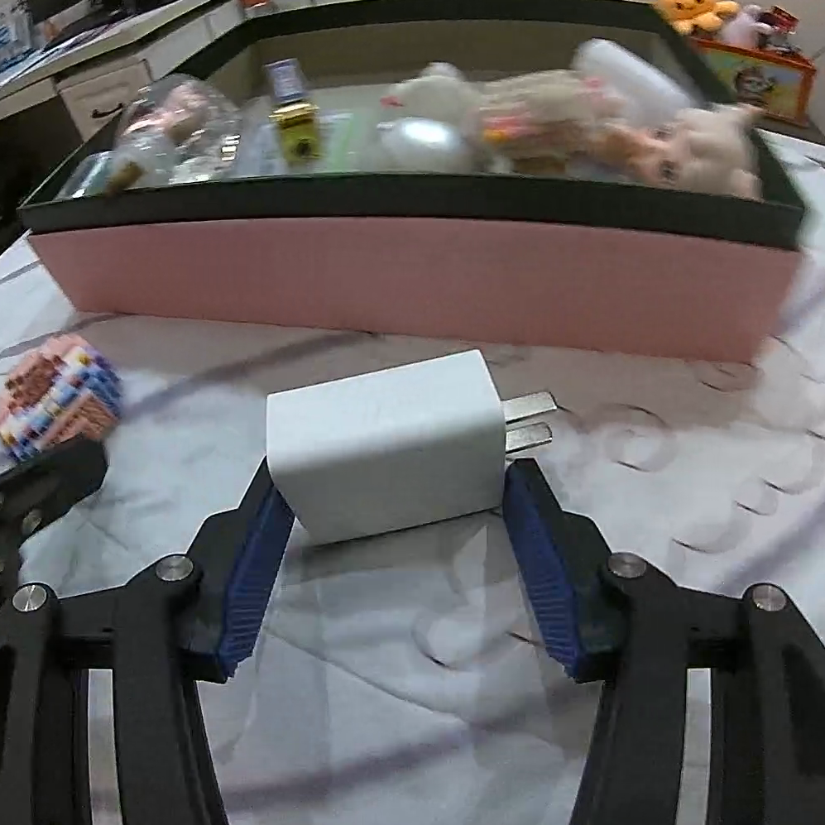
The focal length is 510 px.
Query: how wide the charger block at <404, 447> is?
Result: Roughly 1.9 inches.
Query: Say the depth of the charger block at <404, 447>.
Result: 3.8 inches, roughly.
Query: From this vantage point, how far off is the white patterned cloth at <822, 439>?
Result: Approximately 4.3 inches.
